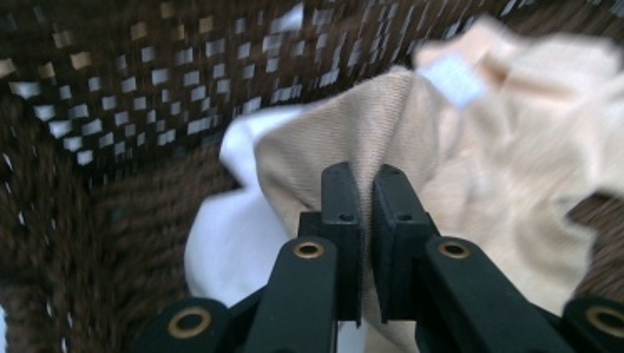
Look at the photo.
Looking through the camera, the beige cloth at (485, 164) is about 17.3 centimetres away.
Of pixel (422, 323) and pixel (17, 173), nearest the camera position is pixel (422, 323).
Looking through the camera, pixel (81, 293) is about 13.1 centimetres away.
